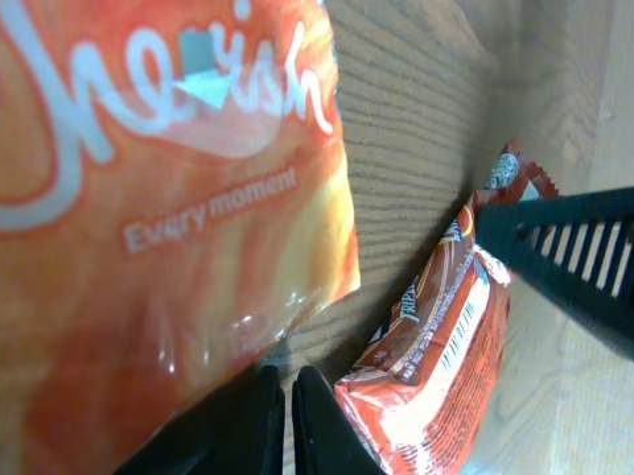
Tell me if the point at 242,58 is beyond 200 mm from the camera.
No
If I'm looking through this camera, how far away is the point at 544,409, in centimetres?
53.7 cm
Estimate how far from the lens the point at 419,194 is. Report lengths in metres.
0.160 m
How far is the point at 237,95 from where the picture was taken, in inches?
3.2 in
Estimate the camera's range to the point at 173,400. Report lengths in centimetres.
7.7 cm
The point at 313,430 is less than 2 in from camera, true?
No
